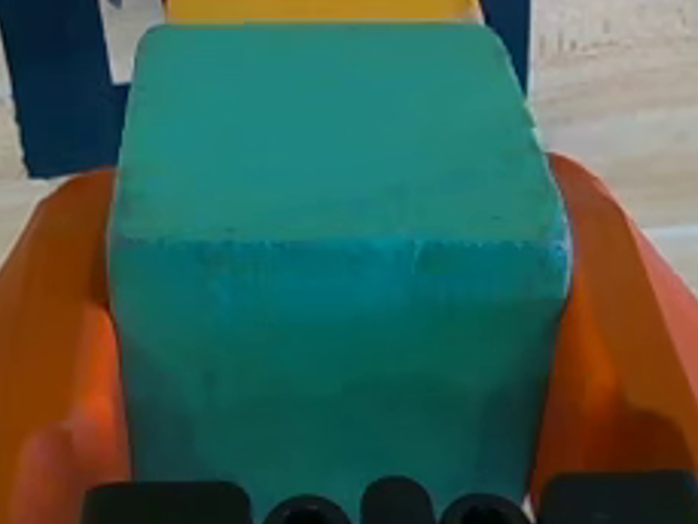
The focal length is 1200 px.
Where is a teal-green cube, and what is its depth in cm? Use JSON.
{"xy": [336, 226], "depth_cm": 10.9}
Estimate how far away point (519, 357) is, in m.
0.112
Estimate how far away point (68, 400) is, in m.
0.101
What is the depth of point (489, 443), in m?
0.117
